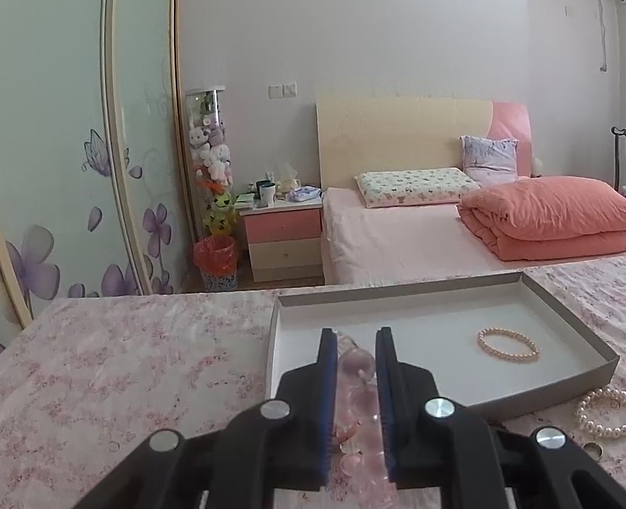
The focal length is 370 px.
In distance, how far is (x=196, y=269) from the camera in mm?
2297

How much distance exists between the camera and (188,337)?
41.9 cm

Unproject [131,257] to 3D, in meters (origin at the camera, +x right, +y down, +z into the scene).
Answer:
(-0.838, 0.014, 1.521)

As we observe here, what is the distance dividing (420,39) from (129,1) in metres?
1.744

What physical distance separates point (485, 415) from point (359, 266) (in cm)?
104.2

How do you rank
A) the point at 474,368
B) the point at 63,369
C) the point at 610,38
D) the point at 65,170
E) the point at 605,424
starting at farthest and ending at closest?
the point at 610,38 → the point at 65,170 → the point at 63,369 → the point at 474,368 → the point at 605,424

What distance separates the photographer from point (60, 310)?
493mm

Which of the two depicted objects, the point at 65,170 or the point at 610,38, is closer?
the point at 65,170

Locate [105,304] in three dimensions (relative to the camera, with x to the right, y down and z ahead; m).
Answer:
(-0.332, 0.079, 0.507)

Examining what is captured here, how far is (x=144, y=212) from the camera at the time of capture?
164.9cm

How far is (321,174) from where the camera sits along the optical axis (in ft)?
7.269

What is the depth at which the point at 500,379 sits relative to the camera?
297 mm

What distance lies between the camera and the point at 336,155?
2.172 meters

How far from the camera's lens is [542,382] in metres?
0.280

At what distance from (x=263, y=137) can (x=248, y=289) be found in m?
0.939

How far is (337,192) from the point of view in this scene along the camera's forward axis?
7.012ft

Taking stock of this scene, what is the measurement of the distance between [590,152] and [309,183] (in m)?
2.287

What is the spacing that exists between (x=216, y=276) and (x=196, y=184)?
605 millimetres

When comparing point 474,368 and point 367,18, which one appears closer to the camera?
point 474,368

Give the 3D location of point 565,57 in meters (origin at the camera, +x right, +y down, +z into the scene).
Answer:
(1.865, -1.521, 1.959)

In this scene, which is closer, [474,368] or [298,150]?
[474,368]

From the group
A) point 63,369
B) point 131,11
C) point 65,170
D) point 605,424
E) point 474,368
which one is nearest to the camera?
point 605,424

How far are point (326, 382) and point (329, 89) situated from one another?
2.274 metres
